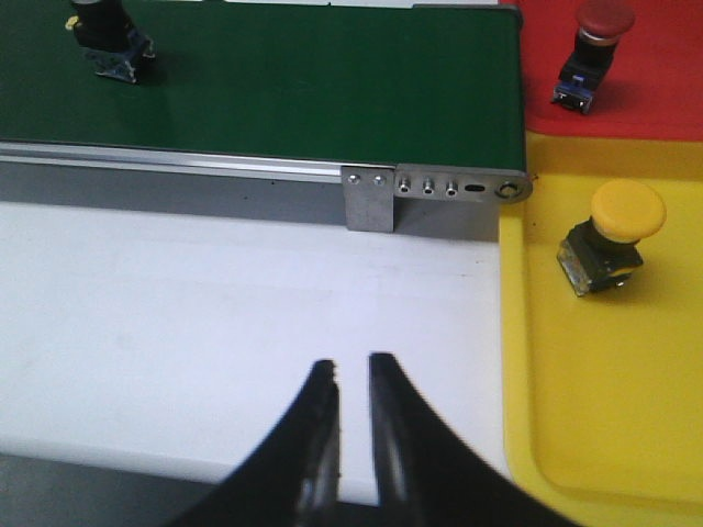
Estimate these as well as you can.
- Printing this photo line by line beginning at the top, would the yellow button @ column 628, row 211 start printing earlier than the red button @ column 606, row 19?
- no
- If the image were displayed upside down on a monitor, which of the red button @ column 606, row 19 or the yellow button @ column 628, row 211 would a viewer see further up the screen?
- the yellow button
